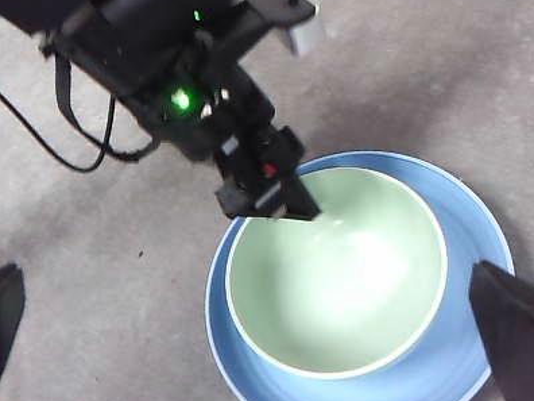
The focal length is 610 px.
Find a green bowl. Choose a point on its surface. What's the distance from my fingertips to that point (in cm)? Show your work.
Where the fingertips would meet: pixel (251, 282), depth ≈ 12.3 cm
Green bowl: pixel (333, 293), depth ≈ 41.0 cm
Ahead = object depth − fingertip depth = 41.0 − 12.3 = 28.7 cm
Right of the fingertips ≈ 5.8 cm
Down from the fingertips ≈ 7.7 cm
Total distance = √(ahead² + right² + down²) = √(28.7² + 5.8² + 7.7²) = 30.3 cm
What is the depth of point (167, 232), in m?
0.499
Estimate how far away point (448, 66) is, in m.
0.498
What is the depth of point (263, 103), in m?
0.350
